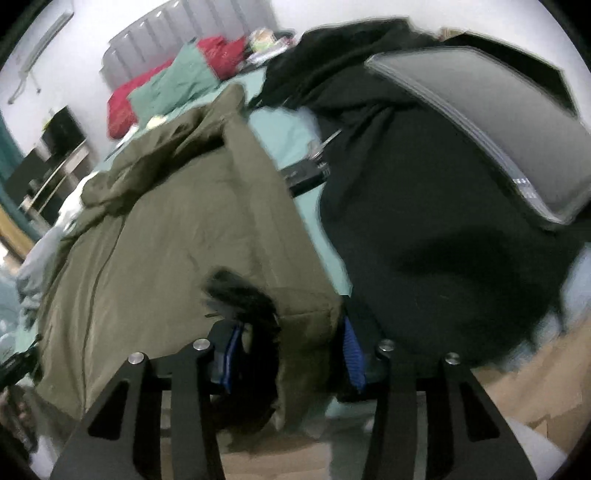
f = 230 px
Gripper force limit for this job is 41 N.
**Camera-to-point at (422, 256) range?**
approximately 10.5 cm

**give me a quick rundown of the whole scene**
Two dark grippers are reaching over a bed piled with clothing, including an olive green garment on the left and black fabric on the right. A grey padded item sits on the black fabric, and red and green pillows are by the grey headboard. A cluttered desk area is visible at the far left.

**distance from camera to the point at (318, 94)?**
approximately 26.9 cm

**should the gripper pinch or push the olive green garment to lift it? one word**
Pinch

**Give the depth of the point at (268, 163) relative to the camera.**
approximately 18.8 cm

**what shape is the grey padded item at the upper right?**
It's roughly rectangular and flat, with rounded corners.

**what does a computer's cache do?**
It keeps frequently used data close at hand so it can be accessed faster.

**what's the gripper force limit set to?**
The gripper force limit is 41 N.

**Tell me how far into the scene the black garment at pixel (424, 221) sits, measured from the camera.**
approximately 11.0 cm

